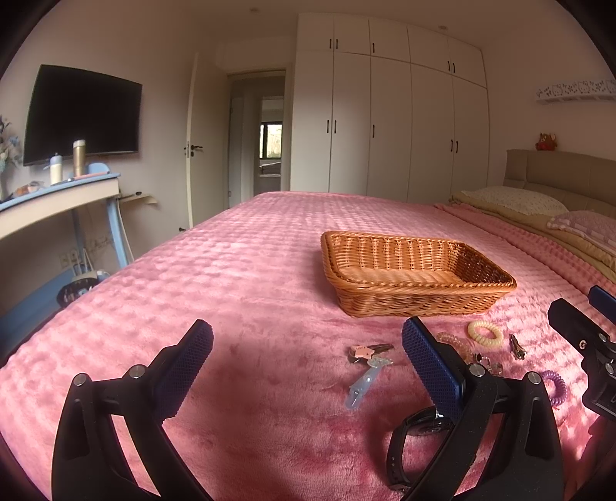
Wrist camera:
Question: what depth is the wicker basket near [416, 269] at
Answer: 40.3 centimeters

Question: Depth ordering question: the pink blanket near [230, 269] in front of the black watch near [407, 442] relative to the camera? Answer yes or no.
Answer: no

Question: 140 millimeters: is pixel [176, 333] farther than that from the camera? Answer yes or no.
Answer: yes

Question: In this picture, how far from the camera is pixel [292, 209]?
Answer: 89.0 centimeters

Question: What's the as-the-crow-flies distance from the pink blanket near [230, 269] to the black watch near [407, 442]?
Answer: 34.4 centimeters

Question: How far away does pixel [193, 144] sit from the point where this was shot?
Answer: 192.6 centimeters

